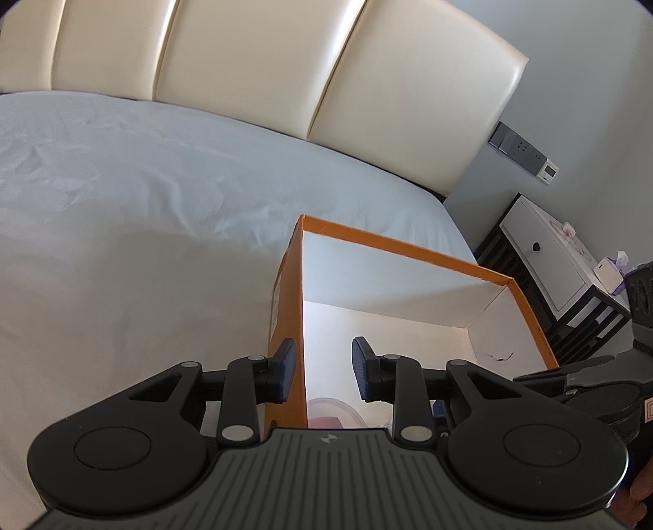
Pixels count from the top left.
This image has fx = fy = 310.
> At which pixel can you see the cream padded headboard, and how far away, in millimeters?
[327, 81], 646 mm
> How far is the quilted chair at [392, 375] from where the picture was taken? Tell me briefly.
I don't see the quilted chair anywhere in the frame.
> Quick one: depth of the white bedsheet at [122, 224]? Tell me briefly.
I'd say 329 mm.
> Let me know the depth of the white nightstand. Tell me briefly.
Depth: 695 mm.
